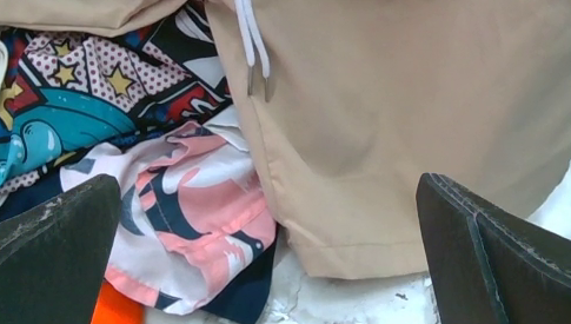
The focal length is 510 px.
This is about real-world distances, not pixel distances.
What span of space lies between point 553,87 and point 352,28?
0.446 feet

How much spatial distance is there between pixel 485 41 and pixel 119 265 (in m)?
0.27

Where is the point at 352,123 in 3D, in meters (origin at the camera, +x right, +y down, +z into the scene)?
(0.049, -0.029, 0.372)

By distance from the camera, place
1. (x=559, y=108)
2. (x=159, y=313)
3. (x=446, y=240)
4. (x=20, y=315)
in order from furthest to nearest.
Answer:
(x=159, y=313) → (x=559, y=108) → (x=446, y=240) → (x=20, y=315)

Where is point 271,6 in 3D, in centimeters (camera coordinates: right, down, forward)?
(-0.9, -10.4, 33.2)

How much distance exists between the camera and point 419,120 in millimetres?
357

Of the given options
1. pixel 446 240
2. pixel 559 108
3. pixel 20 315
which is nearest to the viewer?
pixel 20 315

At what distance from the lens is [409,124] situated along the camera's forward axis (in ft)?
1.19

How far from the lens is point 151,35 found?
0.37 meters

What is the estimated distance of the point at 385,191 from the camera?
385 mm

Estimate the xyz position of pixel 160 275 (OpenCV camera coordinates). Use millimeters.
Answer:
(-80, 72, 336)

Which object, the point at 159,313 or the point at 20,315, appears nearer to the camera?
the point at 20,315

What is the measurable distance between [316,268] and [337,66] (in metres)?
0.14

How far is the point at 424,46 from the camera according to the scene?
333mm

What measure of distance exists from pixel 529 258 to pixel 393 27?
274mm

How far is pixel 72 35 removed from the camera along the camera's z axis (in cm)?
38.6

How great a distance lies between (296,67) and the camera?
13.65 inches

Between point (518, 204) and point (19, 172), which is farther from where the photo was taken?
point (518, 204)

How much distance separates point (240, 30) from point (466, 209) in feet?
0.83

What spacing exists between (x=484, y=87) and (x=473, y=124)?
0.03 meters

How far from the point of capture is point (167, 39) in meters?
0.37

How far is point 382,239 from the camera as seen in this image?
1.268ft

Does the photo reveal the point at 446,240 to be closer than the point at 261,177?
Yes
